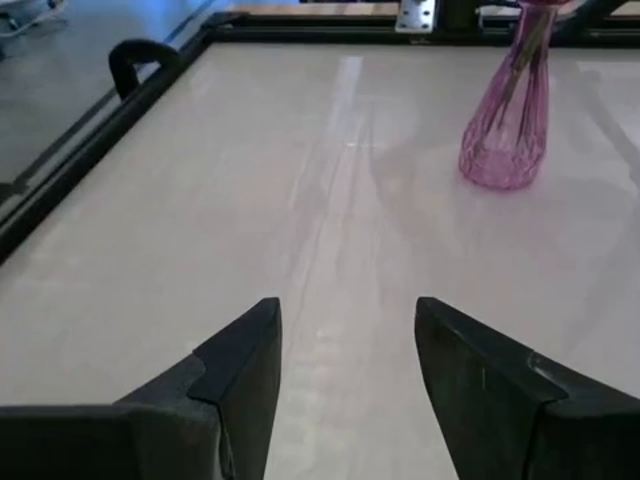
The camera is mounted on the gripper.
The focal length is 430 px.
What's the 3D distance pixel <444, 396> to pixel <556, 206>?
321 millimeters.
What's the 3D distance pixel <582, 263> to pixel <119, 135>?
455 millimeters.
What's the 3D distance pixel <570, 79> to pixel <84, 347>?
561 millimeters.
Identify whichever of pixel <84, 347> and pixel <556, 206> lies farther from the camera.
Pixel <556, 206>.
